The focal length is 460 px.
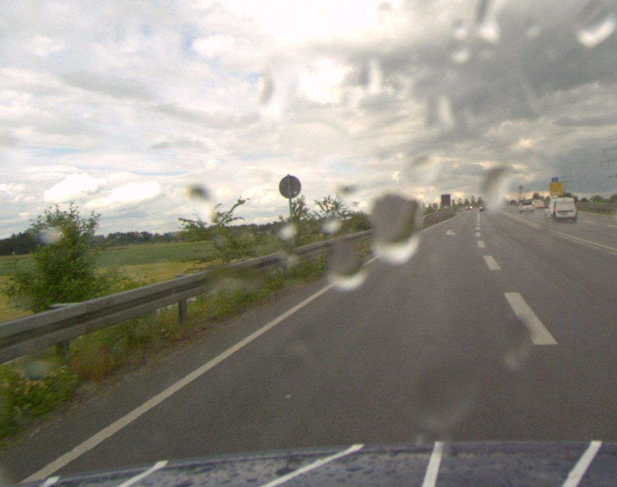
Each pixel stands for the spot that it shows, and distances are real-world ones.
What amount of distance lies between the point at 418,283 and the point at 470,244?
9110 mm

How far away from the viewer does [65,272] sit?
52.5 ft

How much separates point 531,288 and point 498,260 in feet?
14.6

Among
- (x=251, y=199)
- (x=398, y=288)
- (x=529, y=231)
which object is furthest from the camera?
(x=251, y=199)

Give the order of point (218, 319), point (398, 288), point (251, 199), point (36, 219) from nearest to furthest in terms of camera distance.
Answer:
point (218, 319)
point (398, 288)
point (36, 219)
point (251, 199)

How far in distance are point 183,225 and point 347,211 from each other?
69.7 ft

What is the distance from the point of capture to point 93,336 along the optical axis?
5312 mm

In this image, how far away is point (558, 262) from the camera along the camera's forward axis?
36.9 ft

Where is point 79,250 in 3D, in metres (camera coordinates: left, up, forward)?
(6.36, -0.15, 16.21)

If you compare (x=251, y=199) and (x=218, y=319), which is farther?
(x=251, y=199)

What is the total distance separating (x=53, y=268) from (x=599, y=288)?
50.7 ft

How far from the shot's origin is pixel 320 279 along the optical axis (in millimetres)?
11340

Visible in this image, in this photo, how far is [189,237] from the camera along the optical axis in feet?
86.2

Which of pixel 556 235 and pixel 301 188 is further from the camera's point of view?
pixel 556 235

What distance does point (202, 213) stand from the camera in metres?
25.4

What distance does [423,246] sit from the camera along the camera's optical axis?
60.4ft

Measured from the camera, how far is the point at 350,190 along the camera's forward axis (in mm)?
44705

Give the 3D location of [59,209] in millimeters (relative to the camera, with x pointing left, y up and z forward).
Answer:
(6877, 1073, 16162)

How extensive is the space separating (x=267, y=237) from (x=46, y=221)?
1099cm

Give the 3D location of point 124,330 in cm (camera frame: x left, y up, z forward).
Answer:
(180, -89, 570)

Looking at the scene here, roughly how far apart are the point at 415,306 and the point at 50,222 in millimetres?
12455

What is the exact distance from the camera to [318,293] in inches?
378

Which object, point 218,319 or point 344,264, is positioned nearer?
point 218,319
